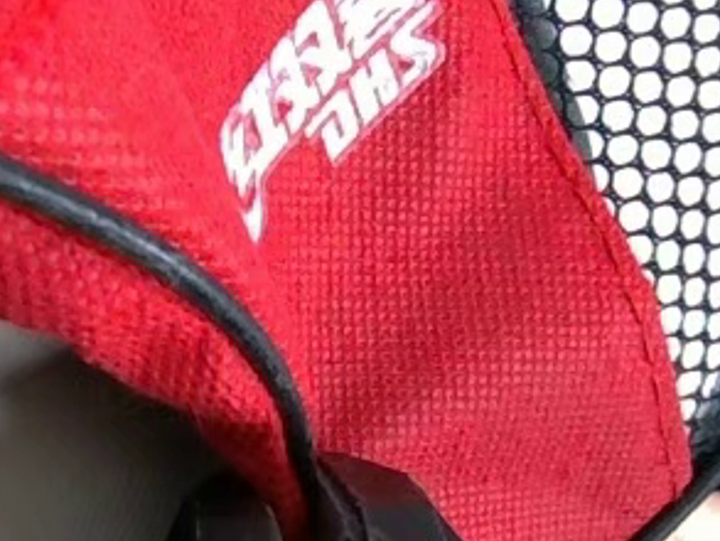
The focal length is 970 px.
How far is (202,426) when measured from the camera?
0.259ft

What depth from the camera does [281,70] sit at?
101 mm

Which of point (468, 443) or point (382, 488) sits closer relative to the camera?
point (382, 488)

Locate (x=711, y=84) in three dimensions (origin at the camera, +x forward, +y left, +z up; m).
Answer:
(0.129, -0.041, 0.022)

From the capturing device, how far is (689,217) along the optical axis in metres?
0.131

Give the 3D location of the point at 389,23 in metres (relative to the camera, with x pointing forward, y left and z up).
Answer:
(0.109, -0.003, 0.026)

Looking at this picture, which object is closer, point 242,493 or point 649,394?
point 242,493

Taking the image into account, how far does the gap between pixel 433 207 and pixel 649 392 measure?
0.034 metres

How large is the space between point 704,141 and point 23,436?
3.53 inches

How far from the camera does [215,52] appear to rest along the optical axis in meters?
0.089

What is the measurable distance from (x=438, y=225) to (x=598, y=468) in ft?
0.117

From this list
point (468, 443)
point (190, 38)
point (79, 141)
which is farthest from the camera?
point (468, 443)

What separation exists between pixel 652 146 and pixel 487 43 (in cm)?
2.6

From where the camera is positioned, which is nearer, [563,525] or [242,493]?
[242,493]

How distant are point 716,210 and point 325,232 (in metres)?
0.054

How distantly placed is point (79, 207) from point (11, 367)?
3.2 centimetres

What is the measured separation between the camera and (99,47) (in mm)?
66

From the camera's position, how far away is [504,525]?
118 mm

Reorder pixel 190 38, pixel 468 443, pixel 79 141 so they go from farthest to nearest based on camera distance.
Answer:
pixel 468 443
pixel 190 38
pixel 79 141

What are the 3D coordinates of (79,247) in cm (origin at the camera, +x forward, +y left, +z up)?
(6.3, 1.9, 0.2)

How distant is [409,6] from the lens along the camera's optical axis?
0.111m

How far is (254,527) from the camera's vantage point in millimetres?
77

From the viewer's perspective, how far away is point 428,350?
0.110 meters
